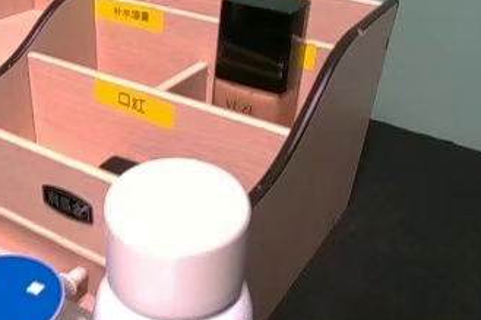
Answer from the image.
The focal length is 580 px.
Question: How far is the cap located at <176, 212> from where the picture was taken? Give it in cm. Use a full sentence.
Answer: The cap located at <176, 212> appears at a camera distance of 13.6cm.

Question: I need the width of the cap located at <176, 212>. Give it in cm. Use a full sentence.
Answer: The physical width of the cap located at <176, 212> comes out to 3.2cm.

